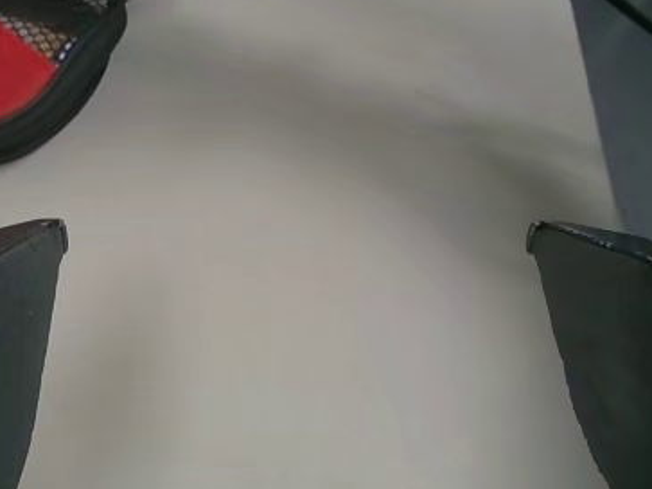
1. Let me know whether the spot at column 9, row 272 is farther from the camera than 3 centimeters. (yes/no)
Yes.
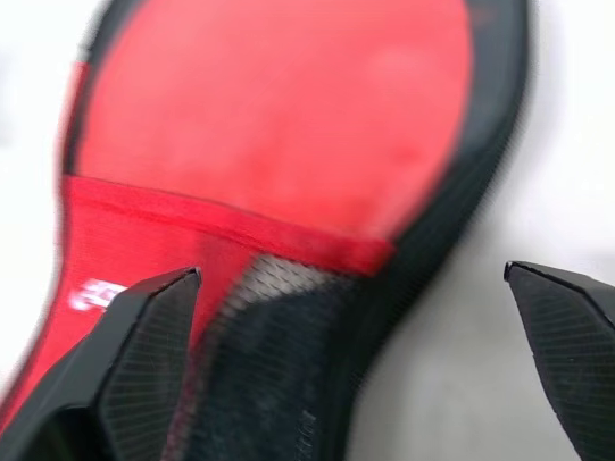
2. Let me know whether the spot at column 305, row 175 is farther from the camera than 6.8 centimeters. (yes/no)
Yes.
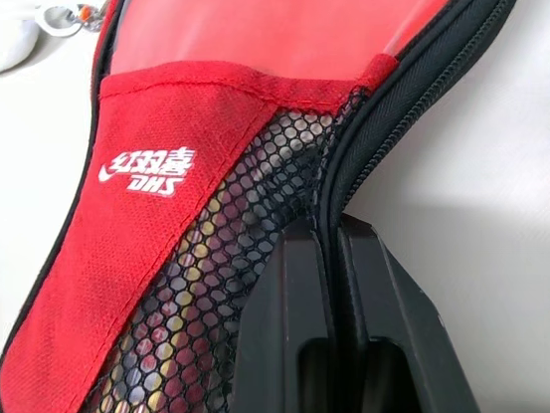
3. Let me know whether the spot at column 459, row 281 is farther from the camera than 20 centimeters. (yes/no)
No.
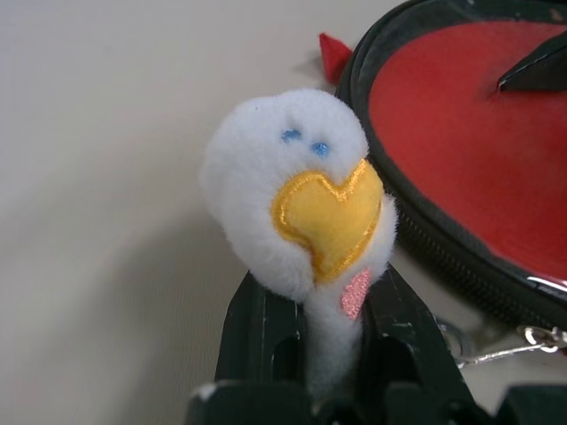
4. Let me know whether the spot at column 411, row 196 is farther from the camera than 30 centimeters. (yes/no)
No.
